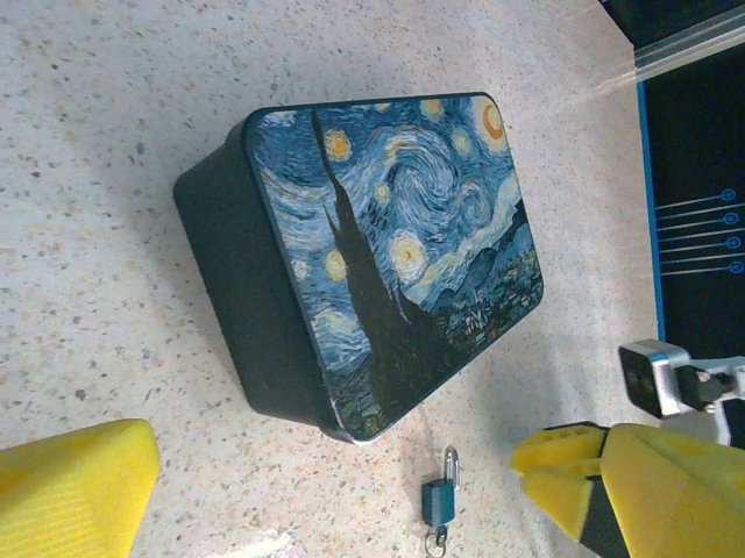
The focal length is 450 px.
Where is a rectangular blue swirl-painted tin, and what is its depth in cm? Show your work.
Pixel: (357, 231)
Edge pixels: (319, 105), (422, 399)
Size in pixels = sqrt((422 - 319)^2 + (399 - 105)^2) = 312 px
Real size: about 12.6 cm
Depth = focal length * real size / size in pixels = 450 * 12.6 / 312 = 18.2 cm
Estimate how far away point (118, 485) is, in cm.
8.1
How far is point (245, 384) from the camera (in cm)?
21.4
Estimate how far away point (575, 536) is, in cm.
24.7
